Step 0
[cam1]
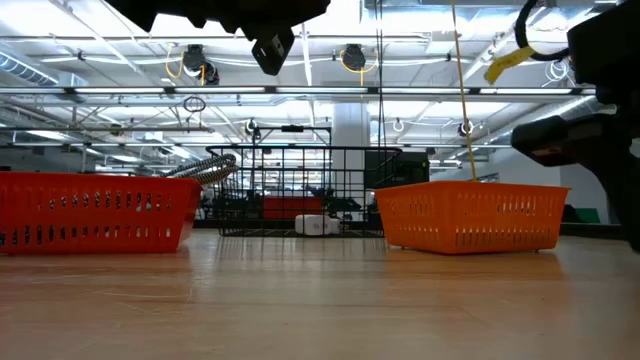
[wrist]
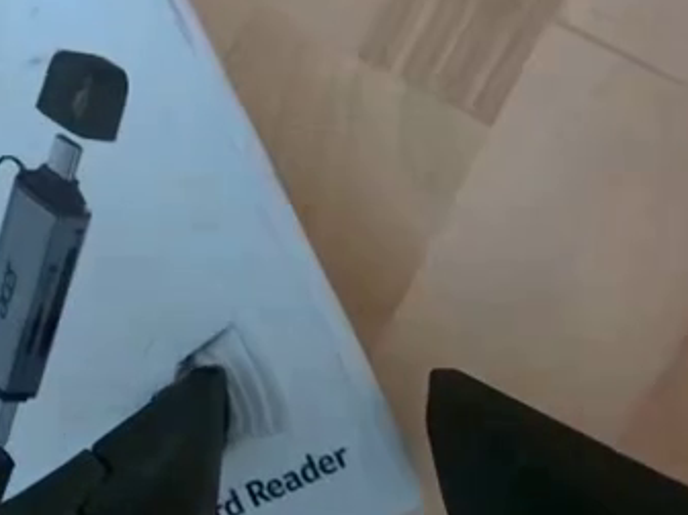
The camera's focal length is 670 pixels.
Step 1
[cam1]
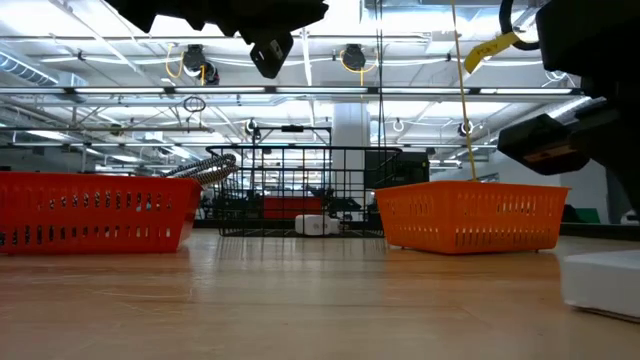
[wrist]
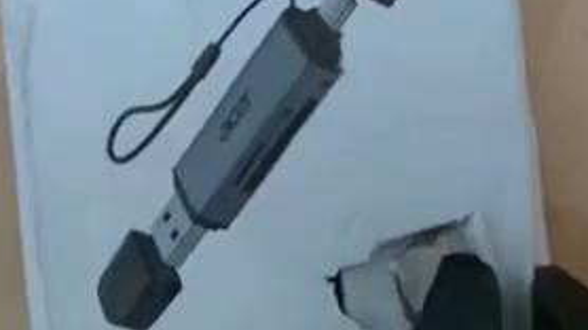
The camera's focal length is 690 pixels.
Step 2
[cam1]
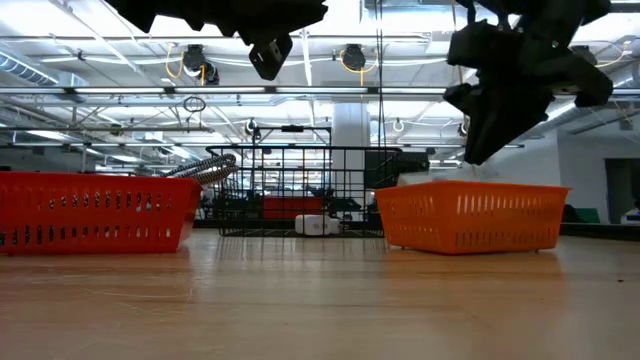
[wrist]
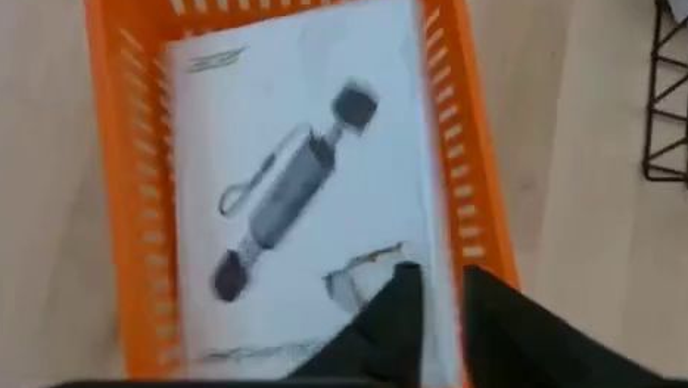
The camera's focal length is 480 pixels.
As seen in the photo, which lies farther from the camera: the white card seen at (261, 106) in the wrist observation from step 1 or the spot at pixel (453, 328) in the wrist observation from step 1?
the white card seen at (261, 106) in the wrist observation from step 1
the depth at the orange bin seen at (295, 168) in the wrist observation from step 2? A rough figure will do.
~16 cm
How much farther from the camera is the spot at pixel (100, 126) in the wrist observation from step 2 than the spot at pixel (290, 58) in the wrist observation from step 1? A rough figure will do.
3 cm
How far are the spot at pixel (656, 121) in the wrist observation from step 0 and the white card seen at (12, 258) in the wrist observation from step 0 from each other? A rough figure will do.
~11 cm
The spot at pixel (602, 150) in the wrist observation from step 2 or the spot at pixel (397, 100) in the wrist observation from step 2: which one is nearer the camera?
the spot at pixel (397, 100) in the wrist observation from step 2
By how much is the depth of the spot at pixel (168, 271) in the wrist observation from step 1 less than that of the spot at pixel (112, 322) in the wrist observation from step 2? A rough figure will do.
7 cm
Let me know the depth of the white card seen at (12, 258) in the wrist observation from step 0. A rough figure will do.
~11 cm
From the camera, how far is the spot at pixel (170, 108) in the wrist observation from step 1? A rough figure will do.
~11 cm
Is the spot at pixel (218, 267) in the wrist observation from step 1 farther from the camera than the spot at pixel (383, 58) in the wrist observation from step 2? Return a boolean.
false
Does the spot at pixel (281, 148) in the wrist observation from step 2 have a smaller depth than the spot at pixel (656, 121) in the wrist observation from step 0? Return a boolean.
false
